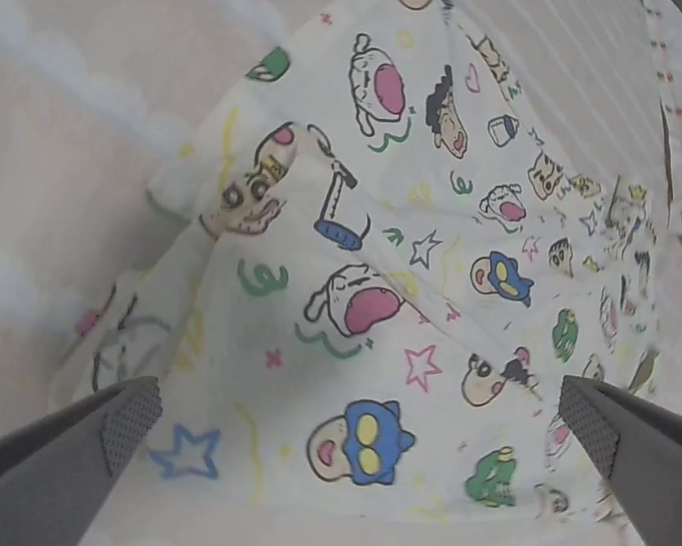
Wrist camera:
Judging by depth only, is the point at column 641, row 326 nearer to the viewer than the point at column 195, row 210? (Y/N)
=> N
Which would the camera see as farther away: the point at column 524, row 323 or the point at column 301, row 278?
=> the point at column 524, row 323
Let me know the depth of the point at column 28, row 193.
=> around 0.126 m
